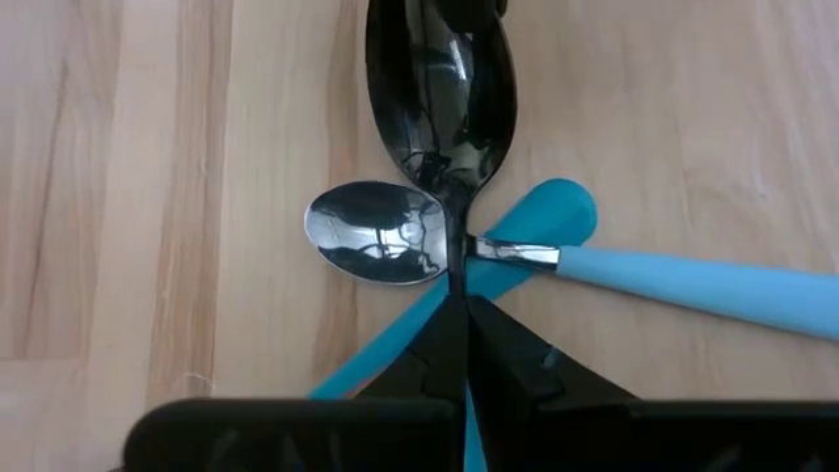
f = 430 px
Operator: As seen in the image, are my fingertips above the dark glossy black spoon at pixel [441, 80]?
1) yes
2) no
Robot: 2
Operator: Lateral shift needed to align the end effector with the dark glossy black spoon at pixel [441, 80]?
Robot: 5mm left
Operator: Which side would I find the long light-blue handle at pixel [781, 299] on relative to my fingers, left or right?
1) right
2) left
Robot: 1
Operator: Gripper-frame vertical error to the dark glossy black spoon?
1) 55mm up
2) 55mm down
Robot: 1
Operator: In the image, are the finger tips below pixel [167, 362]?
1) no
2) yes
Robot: 1
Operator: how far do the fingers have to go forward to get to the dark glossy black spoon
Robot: 25mm
